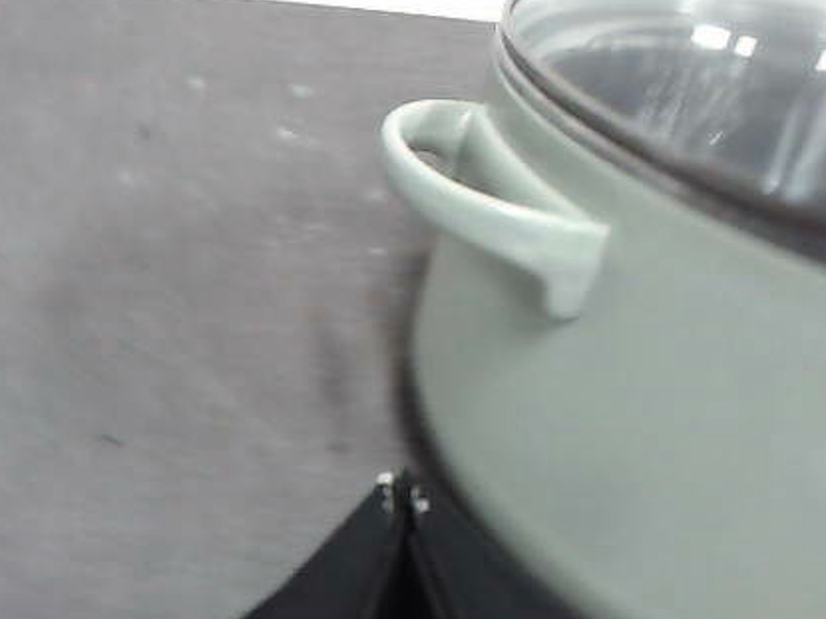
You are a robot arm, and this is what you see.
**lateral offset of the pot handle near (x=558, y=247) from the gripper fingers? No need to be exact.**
Right: 3 centimetres

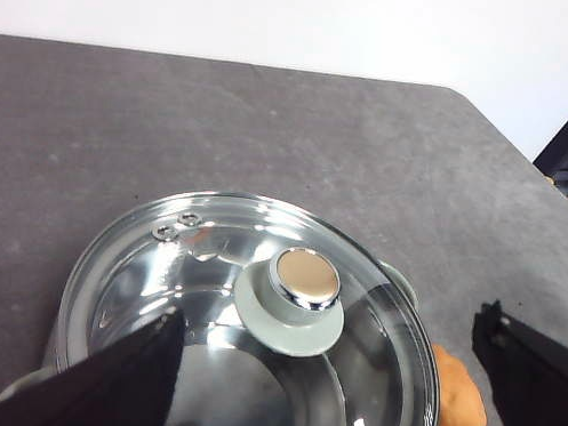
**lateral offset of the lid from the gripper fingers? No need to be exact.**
Left: 2 centimetres

